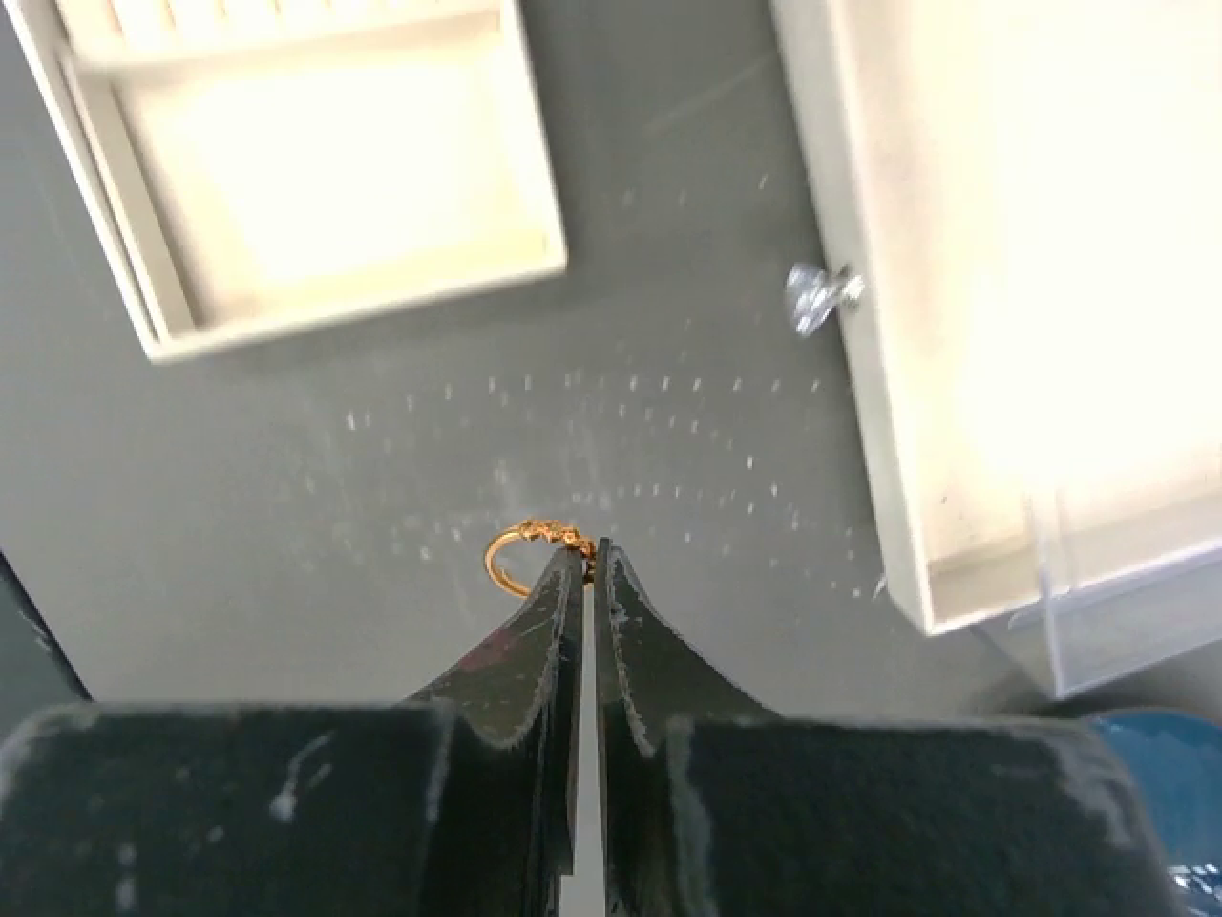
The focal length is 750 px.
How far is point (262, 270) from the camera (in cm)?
24.4
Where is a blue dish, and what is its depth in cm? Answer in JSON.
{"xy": [1169, 749], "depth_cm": 32.8}
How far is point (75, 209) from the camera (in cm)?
23.7
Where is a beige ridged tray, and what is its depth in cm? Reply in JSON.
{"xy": [298, 163], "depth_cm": 23.7}
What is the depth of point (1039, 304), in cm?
24.0
